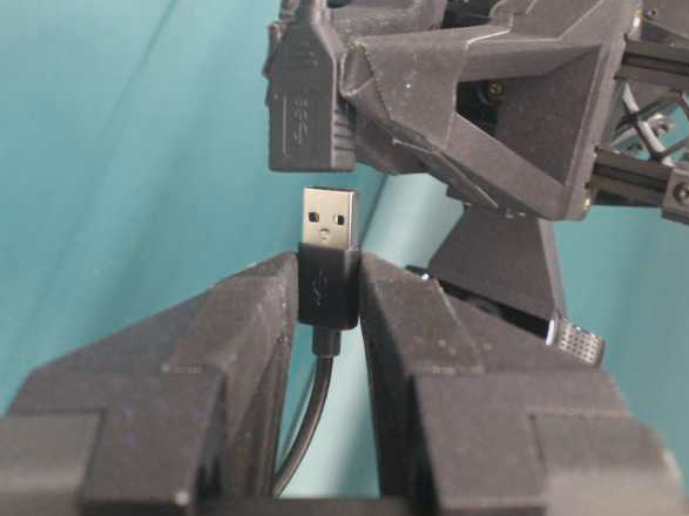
depth reading for the spot at pixel (174, 38) ... 33.9 centimeters
depth reading for the spot at pixel (222, 231) ... 39.8 centimeters
depth reading for the spot at pixel (162, 169) ... 35.0 centimeters
depth reading for the spot at pixel (454, 401) ... 7.7 centimeters
